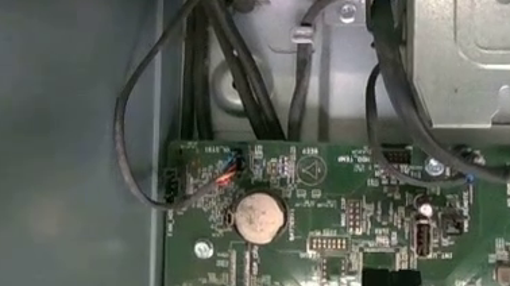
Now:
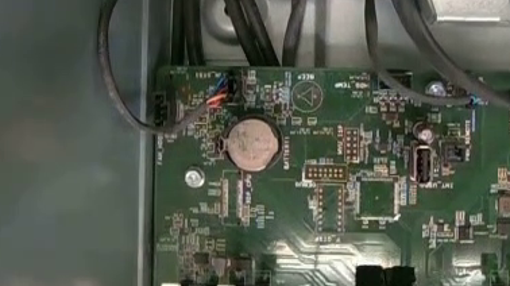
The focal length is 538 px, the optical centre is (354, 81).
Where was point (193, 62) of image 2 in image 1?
[202, 134]
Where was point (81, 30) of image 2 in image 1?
[99, 122]
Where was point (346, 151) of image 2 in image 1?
[349, 223]
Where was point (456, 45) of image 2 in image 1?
hidden
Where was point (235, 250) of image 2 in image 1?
out of view
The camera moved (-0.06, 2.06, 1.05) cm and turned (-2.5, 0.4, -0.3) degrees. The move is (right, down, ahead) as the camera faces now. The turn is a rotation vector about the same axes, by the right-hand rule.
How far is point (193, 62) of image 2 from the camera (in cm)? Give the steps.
In image 1: (202, 134)
Lens distortion: small
Without the rotation = (202, 134) rotated by (2.5, -0.4, 0.3) degrees = (198, 110)
Disparity in y = 110 - 62 = 48 px
Pixels from centre = 110 - 81 = 29 px
Depth = (focal length * move down - pixels from centre * move ahead) / disparity = (538 * 2.06 - 29 * 1.05) / 48 = (1108.28 - 30.45) / 48 = 1077.83 / 48 = 22.5 cm
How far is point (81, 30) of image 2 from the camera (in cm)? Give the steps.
In image 1: (99, 122)
Lens distortion: small
Without the rotation = (99, 122) rotated by (2.5, -0.4, 0.3) degrees = (95, 97)
Disparity in y = 97 - 30 = 67 px
Pixels from centre = 97 - 81 = 16 px
Depth = (focal length * move down - pixels from centre * move ahead) / disparity = (538 * 2.06 - 16 * 1.05) / 67 = (1108.28 - 16.8) / 67 = 1091.48 / 67 = 16.3 cm
